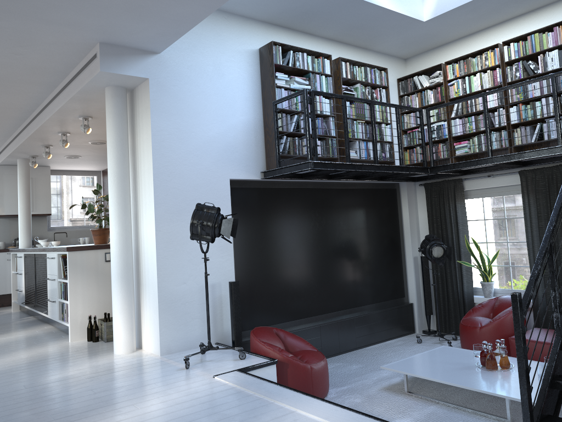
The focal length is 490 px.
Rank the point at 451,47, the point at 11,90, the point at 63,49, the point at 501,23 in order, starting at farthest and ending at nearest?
the point at 451,47 > the point at 501,23 > the point at 11,90 > the point at 63,49

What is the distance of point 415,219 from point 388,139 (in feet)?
4.99

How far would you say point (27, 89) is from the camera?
6470 mm

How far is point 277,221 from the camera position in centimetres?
641

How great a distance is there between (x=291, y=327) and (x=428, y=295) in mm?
2559

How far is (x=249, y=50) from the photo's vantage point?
6263 millimetres

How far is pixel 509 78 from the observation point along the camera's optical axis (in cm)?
660

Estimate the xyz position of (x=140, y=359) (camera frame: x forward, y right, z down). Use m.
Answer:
(5.07, -1.47, 1.75)

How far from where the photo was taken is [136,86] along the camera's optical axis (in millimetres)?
5632

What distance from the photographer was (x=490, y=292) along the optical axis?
7053mm

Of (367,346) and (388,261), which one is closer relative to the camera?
(367,346)

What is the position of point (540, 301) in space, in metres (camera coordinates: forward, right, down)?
(6.41, 3.42, 1.45)

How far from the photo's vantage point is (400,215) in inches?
314

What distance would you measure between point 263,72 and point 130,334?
11.6 ft

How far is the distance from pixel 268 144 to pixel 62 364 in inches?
133

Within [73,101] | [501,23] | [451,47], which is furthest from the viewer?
[451,47]

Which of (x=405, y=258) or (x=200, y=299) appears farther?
(x=405, y=258)

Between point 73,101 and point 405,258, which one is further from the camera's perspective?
point 405,258

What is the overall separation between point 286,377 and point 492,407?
1.96 meters

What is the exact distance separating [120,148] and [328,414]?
369cm

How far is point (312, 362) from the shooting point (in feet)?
16.4

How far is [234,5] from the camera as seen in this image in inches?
233

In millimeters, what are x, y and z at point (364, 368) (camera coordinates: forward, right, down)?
(6017, 1036, 2194)
